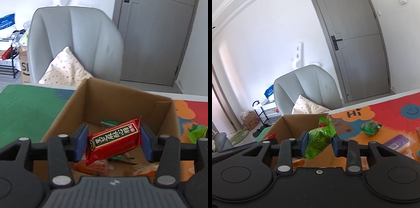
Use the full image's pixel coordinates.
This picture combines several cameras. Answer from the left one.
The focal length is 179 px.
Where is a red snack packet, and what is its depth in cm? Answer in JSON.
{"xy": [113, 142], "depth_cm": 13.0}
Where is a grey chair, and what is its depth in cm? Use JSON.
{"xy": [76, 45], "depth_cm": 80.9}
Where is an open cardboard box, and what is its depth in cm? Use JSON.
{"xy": [117, 98], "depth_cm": 29.7}
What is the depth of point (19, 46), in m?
1.442
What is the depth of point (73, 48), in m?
0.805
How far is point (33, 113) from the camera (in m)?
0.340
